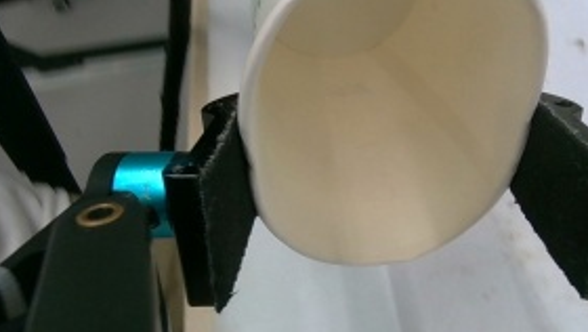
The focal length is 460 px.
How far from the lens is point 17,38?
75.94 inches

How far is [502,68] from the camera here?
93 mm

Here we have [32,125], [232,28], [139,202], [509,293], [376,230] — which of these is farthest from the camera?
[32,125]

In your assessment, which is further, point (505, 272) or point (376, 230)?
point (505, 272)

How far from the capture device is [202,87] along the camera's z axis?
0.326m

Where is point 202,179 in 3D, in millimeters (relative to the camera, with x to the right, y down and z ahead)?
(-14, 2, 74)

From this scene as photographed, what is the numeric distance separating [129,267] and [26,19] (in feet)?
7.649

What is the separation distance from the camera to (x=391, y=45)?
139 millimetres

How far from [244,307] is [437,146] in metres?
0.135

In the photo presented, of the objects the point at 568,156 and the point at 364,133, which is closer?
the point at 568,156

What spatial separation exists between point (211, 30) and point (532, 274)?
292mm

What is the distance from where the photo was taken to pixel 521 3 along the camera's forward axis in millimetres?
80

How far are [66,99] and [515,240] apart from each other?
168.8cm

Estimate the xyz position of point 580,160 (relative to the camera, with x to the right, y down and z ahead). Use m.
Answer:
(0.051, -0.001, 0.075)

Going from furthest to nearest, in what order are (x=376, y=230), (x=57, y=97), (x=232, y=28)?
(x=57, y=97) > (x=232, y=28) > (x=376, y=230)

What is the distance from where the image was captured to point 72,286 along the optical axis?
0.060 meters

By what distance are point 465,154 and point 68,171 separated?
1.794ft

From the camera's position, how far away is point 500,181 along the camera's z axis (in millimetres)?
98

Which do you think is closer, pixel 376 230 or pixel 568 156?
pixel 568 156

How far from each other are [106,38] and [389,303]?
1876 mm

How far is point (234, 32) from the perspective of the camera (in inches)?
14.35

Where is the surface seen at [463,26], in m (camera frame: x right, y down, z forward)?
(0.039, -0.032, 0.100)

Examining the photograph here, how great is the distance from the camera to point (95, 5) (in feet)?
6.656
